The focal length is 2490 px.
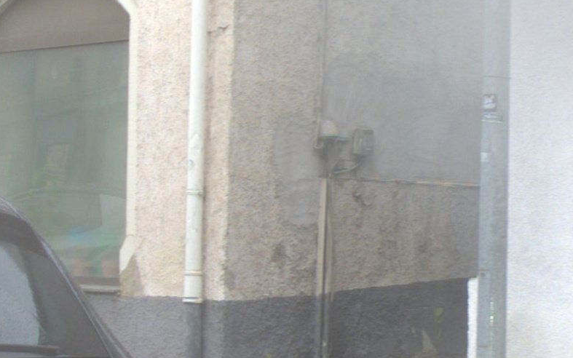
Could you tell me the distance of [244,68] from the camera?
15.5 m

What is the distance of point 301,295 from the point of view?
15.8 meters

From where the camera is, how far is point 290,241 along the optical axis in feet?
51.7

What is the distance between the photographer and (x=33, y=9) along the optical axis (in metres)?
17.9

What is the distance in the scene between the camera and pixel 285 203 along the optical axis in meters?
15.7

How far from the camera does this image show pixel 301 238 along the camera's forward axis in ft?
51.8

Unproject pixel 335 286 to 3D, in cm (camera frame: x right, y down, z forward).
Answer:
(31, 69, 1603)

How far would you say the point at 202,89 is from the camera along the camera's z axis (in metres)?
15.9

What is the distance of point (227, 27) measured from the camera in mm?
15604

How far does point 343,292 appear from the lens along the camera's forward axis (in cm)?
1610
